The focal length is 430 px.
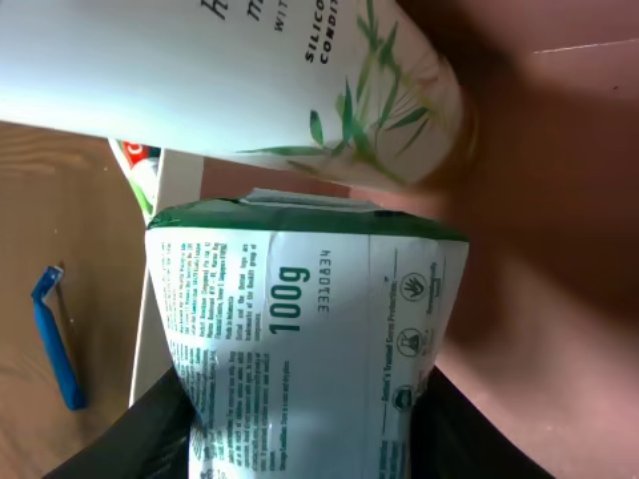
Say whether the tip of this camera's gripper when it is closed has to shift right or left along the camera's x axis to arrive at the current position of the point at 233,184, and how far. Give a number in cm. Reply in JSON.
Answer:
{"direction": "left", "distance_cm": 2.1}

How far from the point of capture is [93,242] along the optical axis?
316mm

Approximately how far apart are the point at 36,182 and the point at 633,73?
1.441 feet

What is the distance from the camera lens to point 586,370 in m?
0.130

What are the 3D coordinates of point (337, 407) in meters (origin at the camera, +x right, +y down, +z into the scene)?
(0.003, 0.027, 0.069)

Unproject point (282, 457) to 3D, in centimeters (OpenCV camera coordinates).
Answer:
(-0.6, 3.5, 6.9)

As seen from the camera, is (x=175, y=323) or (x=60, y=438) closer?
(x=175, y=323)

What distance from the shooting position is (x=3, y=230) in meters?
0.432

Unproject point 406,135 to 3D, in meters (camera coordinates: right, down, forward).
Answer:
(0.022, -0.027, 0.111)

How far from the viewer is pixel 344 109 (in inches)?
3.60

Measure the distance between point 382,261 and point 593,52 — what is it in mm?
118

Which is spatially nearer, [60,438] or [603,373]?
[603,373]

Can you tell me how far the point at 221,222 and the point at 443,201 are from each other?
0.363ft

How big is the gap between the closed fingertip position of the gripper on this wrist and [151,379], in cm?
4.4

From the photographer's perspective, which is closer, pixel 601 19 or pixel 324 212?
pixel 324 212

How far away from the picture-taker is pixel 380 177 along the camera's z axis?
0.406ft

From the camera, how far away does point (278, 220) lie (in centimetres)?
6.9

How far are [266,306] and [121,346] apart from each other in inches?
10.16

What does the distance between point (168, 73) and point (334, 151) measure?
4.4cm

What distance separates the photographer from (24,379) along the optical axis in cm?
37.7

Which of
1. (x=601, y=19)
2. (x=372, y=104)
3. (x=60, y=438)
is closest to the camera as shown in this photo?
(x=372, y=104)

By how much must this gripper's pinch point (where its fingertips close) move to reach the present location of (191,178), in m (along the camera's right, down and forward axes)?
(-0.030, -0.050, 0.017)

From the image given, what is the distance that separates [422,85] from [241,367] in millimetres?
81

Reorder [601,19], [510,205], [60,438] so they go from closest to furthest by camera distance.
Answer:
[601,19] < [510,205] < [60,438]

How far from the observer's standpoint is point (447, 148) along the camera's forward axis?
13.2 centimetres

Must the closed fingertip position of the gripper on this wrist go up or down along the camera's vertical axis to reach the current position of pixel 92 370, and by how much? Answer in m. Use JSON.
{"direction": "down", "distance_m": 0.061}

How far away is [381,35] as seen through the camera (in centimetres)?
9.2
